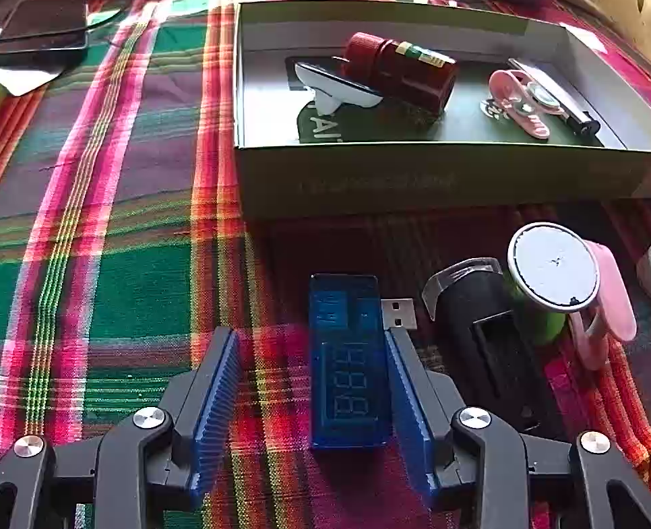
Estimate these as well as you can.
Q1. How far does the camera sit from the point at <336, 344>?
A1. ~4.8 inches

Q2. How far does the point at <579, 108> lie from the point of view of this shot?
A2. ~8.3 inches

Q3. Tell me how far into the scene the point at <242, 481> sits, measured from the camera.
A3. ~4.2 inches

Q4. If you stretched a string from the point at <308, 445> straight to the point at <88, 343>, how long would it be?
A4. ~3.2 inches

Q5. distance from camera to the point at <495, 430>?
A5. ~3.0 inches

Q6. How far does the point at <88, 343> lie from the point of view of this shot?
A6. ~4.9 inches

